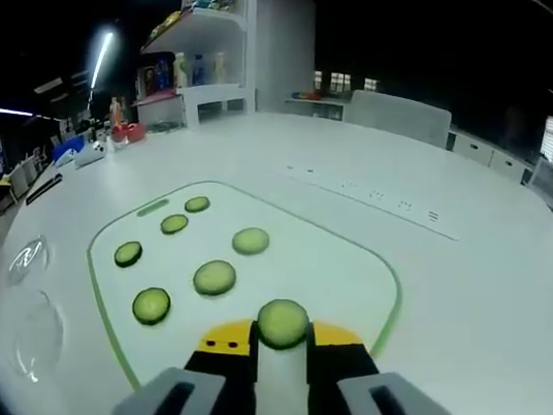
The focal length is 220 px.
The Euclidean distance from the point at 117,279 to the cutting board at 357,268 measures 8.0 inches.
The Euclidean distance from the point at 115,124 to the point at 241,233 measures 49.3 inches.
The Euclidean distance from the point at 430,91 to the point at 228,266 measures 147.1 inches.
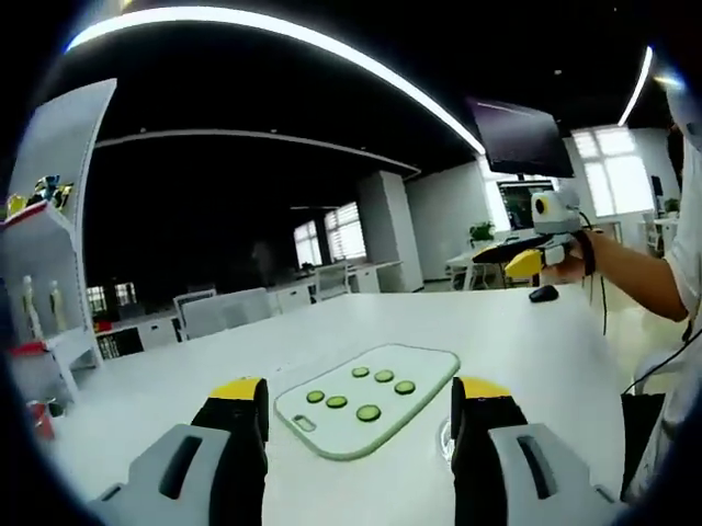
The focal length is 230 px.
The Euclidean distance from the dark monitor at 518,137 to the pale green cutting board at 368,400 measures 40.7 inches.
The Euclidean distance from the point at 264,132 to the white table at 516,329 measures 117.4 inches.
The Euclidean distance from the point at 353,279 to the point at 425,109 measures 95.3 inches.
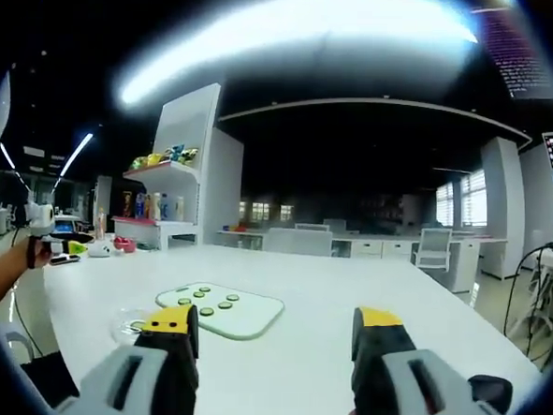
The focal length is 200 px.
The Euclidean distance from the cutting board at 254,315 to the petri dish at 131,321 measures 10.2 inches.
The Euclidean distance from the point at 220,378 to the cucumber slices at 206,311 measures 7.6 inches.
The Euclidean distance from the point at 174,169 to the point at 283,355 measures 46.9 inches.
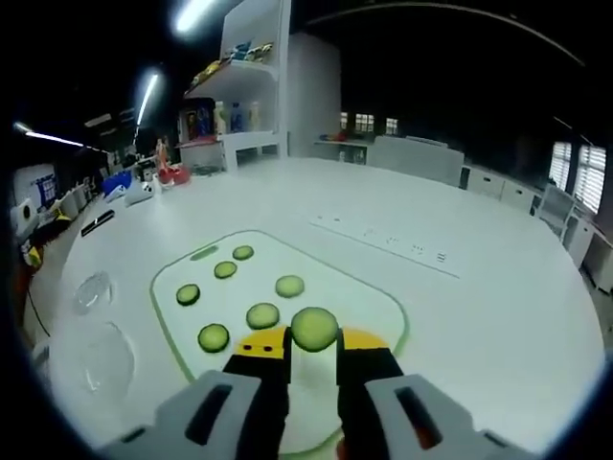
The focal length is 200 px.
The Euclidean distance from the shelves at 239,105 to the point at 284,304 measures 48.8 inches.
The Euclidean distance from the point at 232,114 to the point at 335,253 measures 46.7 inches.
The Euclidean distance from the point at 213,274 to the point at 442,323 measures 10.7 inches.
